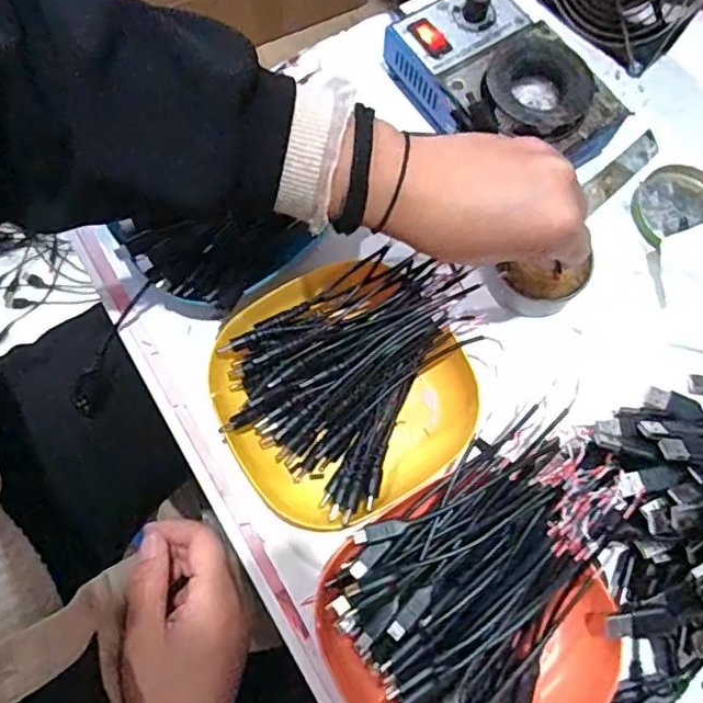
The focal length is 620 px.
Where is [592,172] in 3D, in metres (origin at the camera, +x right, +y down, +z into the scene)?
(0.172, -0.127, 0.432)

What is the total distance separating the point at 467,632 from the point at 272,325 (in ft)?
0.641

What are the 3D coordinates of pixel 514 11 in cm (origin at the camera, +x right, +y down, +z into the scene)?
(11.4, -23.7, 41.9)

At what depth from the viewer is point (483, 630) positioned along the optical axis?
0.316m

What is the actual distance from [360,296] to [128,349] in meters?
0.150

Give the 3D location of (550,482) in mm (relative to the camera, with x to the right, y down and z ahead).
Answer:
(103, 68, 324)

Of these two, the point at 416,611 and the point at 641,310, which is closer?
the point at 416,611

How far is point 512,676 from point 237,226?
28.6 cm

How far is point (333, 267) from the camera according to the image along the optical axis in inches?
14.71

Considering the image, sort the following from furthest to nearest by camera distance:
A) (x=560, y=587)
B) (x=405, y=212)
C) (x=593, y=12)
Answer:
1. (x=593, y=12)
2. (x=560, y=587)
3. (x=405, y=212)

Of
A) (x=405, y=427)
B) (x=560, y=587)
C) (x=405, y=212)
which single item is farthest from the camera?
(x=405, y=427)

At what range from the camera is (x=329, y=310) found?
0.373m

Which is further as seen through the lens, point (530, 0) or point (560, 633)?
point (530, 0)

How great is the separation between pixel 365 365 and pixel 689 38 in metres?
0.374

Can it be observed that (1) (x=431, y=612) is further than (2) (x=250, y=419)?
No

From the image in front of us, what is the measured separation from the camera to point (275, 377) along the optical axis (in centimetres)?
35.7

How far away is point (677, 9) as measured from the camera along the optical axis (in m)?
0.408

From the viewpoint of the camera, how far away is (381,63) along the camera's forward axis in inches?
17.85

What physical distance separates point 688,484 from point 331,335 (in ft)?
0.694

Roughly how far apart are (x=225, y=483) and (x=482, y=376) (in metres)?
0.170

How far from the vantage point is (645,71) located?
0.459m

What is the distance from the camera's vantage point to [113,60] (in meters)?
0.248

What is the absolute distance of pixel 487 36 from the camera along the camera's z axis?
1.362 ft
